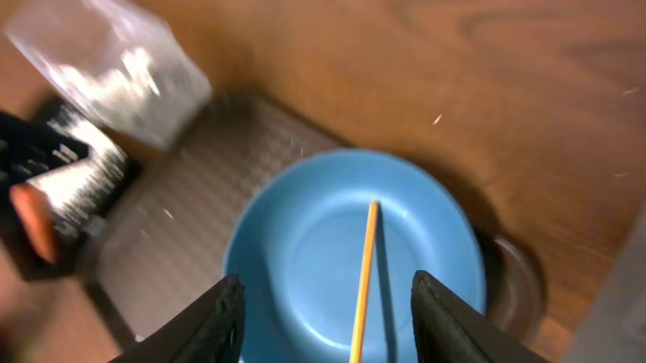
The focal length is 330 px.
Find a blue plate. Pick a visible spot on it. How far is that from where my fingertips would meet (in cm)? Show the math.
Where the fingertips would meet: at (319, 300), depth ~ 9.5 cm
Blue plate: at (297, 243), depth ~ 31.5 cm
Ahead = object depth - fingertip depth = 31.5 - 9.5 = 22.0 cm
Right of the fingertips ~ -2.2 cm
Down from the fingertips ~ 2.6 cm
Distance = sqrt(ahead**2 + right**2 + down**2) = sqrt(22.0**2 + (-2.2)**2 + 2.6**2) = 22.3 cm
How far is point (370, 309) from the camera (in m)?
0.274
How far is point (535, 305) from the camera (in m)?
0.239
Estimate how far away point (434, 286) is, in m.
0.081
